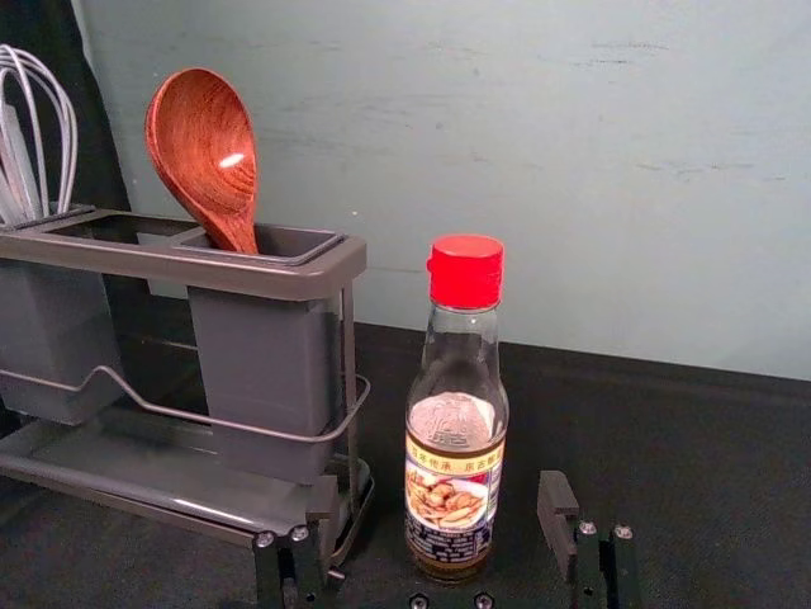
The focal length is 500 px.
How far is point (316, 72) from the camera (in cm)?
72.9
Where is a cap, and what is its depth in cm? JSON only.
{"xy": [465, 265], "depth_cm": 19.0}
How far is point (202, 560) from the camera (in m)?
0.262
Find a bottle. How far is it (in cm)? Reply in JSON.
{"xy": [458, 399], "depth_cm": 21.6}
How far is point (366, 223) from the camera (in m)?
0.805
